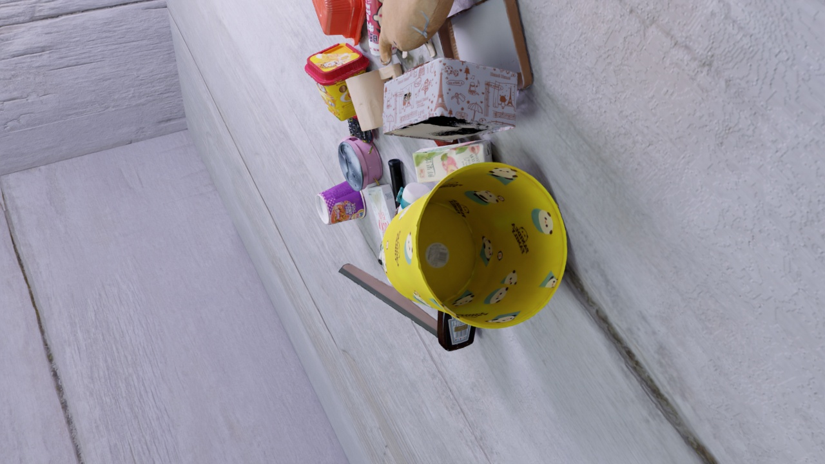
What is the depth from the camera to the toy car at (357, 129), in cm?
130.6
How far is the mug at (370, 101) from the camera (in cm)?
113.8
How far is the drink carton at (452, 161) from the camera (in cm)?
95.4
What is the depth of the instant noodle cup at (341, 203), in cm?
150.0
